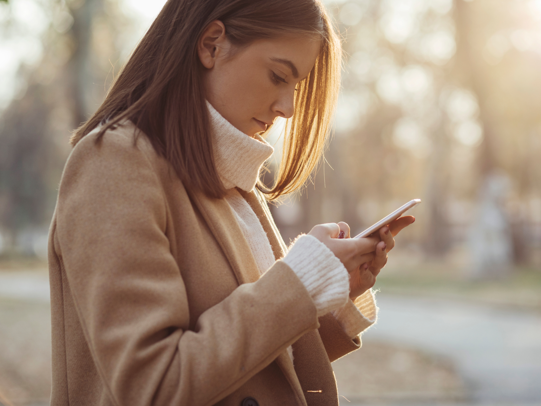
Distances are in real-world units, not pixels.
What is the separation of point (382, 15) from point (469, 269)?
23.3 ft

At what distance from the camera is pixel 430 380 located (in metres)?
5.36

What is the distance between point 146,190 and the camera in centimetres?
115

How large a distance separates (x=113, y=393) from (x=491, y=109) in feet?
46.5

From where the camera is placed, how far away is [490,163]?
43.9 feet

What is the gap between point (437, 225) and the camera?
21.1 metres

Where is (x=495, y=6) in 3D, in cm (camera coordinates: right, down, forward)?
(578, -505, 1302)

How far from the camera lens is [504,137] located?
16.4m

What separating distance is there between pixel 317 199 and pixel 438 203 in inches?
235

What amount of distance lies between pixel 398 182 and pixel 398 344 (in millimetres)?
26287

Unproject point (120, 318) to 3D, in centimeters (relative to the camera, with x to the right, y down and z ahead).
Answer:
(-32, 24, 107)

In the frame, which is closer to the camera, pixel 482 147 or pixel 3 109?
pixel 482 147

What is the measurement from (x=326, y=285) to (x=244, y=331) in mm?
235

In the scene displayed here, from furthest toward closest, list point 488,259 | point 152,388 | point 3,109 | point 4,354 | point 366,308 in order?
point 3,109, point 488,259, point 4,354, point 366,308, point 152,388

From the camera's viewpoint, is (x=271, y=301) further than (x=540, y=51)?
No

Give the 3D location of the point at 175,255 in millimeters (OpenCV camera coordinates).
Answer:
(-230, 127, 1223)

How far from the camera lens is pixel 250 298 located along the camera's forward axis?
1.15 metres

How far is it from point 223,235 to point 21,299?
11644 millimetres

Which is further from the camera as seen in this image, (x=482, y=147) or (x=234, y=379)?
(x=482, y=147)

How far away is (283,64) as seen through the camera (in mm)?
1425

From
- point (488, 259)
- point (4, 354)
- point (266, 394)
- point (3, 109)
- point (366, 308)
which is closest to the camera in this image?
point (266, 394)

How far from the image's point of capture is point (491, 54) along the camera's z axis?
13824 mm

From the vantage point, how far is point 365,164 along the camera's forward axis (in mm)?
26750
